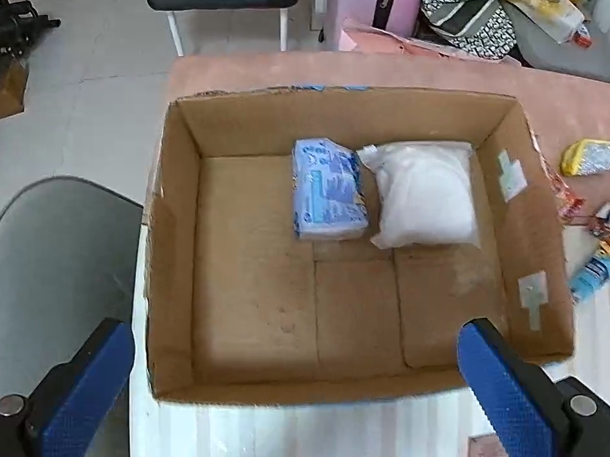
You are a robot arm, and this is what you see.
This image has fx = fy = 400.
Counting items across the picture from one side, which side, right or left, should you count from for the blue tissue pack to be counted after the blue tube?
Answer:
Right
In a selfie-style mirrored version of this photo, is the open cardboard box at (543, 282) on the right side?
Answer:
No
Drag the open cardboard box at (543, 282) horizontally toward the nearest side edge of the frame. Which of its sides is at the front, left or right?
Answer:
Right
If you faced the camera, which of your ears, left or right, would be nearer to the blue tube?
Answer:
Left
If one sentence says the yellow-and-silver pouch is not left of centre and another says the yellow-and-silver pouch is not right of centre, which sentence is correct, the first or the second?
Answer:
The first
